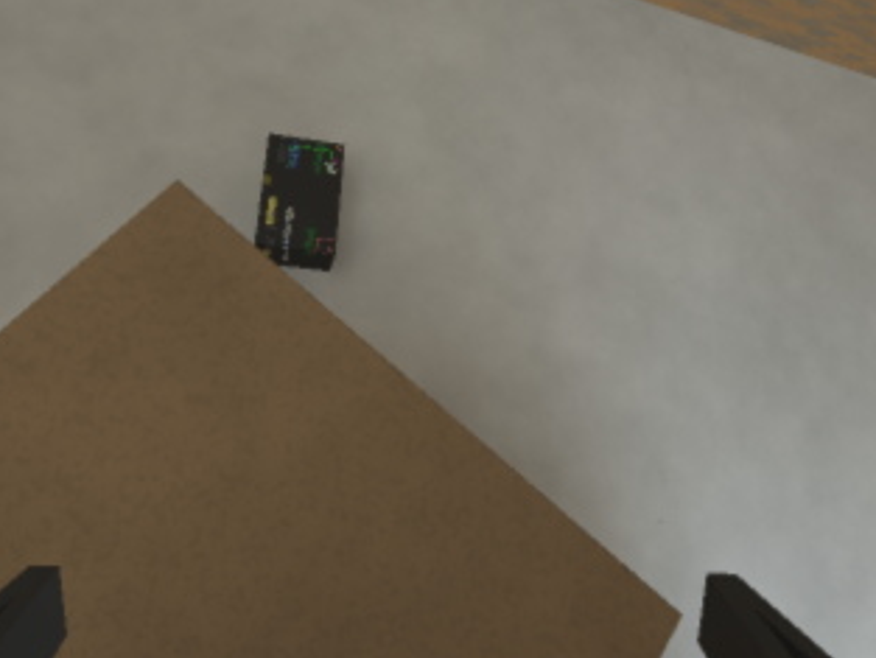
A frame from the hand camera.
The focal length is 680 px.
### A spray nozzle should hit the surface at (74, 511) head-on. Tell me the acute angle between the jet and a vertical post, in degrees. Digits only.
0

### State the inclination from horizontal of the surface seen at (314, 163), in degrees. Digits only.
0

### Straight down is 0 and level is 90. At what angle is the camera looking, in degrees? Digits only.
22

